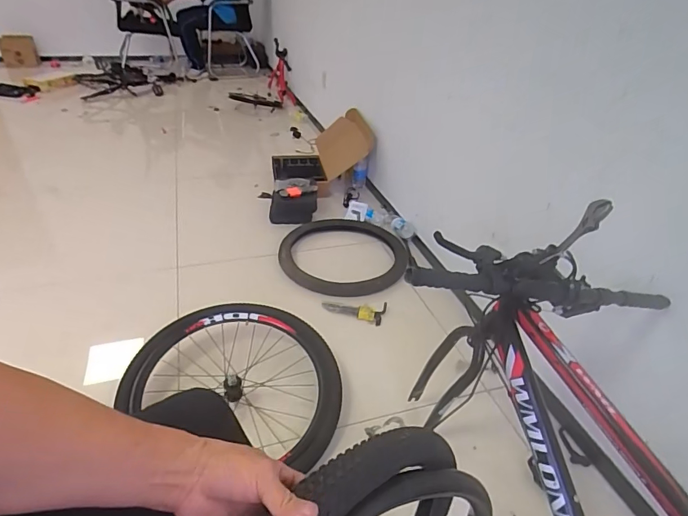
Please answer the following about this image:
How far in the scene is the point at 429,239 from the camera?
66.87 inches

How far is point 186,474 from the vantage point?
38.9 centimetres

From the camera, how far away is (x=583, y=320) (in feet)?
3.09

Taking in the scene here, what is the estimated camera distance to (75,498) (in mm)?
347

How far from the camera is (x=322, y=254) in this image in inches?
67.03

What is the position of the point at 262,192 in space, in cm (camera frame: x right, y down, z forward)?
(-39.4, -31.6, 210.6)

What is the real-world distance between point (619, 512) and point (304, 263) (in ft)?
3.87

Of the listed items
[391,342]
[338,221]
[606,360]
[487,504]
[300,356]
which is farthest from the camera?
[338,221]

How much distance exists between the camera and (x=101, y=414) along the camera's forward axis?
37.3 cm

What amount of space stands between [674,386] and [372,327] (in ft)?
2.54

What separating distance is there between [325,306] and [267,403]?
43.6cm

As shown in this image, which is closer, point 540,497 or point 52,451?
point 52,451

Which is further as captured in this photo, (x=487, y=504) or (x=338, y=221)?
(x=338, y=221)

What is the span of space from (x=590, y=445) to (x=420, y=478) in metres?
0.73

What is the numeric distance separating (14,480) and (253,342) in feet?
3.21

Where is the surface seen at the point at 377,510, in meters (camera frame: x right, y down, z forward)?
(0.034, 0.255, 0.441)

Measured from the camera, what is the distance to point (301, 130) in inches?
108.90

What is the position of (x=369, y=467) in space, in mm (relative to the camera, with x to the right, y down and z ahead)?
(26, 213, 443)

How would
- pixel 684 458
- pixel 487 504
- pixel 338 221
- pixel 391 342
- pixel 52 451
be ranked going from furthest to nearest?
pixel 338 221 > pixel 391 342 > pixel 684 458 > pixel 487 504 > pixel 52 451

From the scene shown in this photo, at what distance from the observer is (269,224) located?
6.789 ft

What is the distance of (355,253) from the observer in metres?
1.69

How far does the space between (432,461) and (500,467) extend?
0.59 m

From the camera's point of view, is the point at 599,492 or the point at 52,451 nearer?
the point at 52,451
